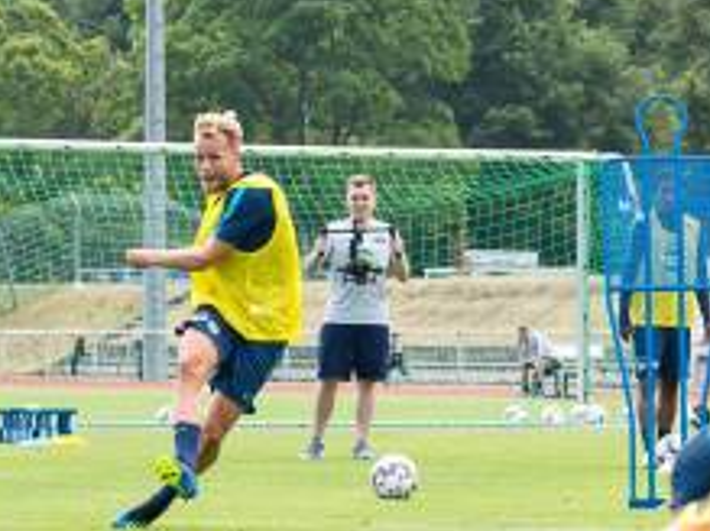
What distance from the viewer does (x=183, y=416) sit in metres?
15.1

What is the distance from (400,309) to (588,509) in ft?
115

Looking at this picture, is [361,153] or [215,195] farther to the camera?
[361,153]

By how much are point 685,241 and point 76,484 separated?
17.6 ft

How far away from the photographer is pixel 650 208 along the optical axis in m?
15.5

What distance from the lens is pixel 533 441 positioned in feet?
85.8

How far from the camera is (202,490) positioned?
60.0ft

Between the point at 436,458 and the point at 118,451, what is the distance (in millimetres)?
2663

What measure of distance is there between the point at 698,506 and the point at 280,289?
9.78 metres

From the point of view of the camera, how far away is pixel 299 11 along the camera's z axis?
8015cm

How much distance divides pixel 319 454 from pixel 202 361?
7.35 metres

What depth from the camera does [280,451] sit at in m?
24.0

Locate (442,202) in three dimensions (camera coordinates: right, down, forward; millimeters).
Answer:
(1140, -823, 39324)

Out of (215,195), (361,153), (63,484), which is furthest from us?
(361,153)

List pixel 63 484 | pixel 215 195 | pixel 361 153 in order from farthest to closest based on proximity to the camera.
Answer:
pixel 361 153 → pixel 63 484 → pixel 215 195

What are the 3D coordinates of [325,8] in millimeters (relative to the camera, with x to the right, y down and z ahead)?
(-762, -6816, 80233)

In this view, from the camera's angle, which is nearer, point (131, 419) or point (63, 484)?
point (63, 484)

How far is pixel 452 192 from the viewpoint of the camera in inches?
1530

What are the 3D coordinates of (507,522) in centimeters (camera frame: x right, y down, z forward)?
(79, 134, 1560)

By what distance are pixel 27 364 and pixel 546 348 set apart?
10.8m

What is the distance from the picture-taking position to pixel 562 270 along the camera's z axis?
146ft

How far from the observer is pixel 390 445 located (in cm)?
2595
